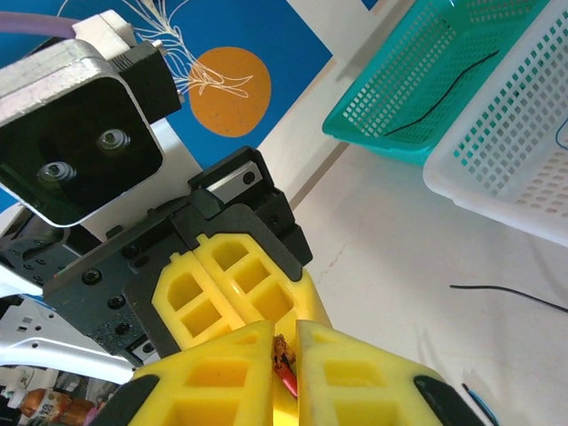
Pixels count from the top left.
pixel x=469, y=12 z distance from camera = 595 millimetres.
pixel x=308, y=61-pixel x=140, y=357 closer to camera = Pixel x=140, y=357.
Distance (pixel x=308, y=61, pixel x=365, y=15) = 145 millimetres.
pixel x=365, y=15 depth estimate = 677 millimetres.
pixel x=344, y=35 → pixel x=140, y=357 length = 693 millimetres.
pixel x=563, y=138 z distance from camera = 386 millimetres.
